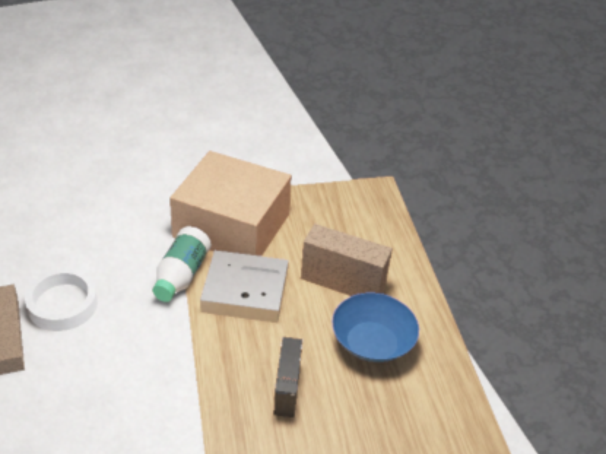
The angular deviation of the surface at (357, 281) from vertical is 0°.
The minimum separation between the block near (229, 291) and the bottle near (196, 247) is 0.9 cm.
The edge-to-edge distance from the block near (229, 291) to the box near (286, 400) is 6.4 cm.
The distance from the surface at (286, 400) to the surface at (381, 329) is 19.1 cm.
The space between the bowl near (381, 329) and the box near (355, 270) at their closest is 1.3 cm.
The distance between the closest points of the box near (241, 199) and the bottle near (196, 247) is 1.2 cm.
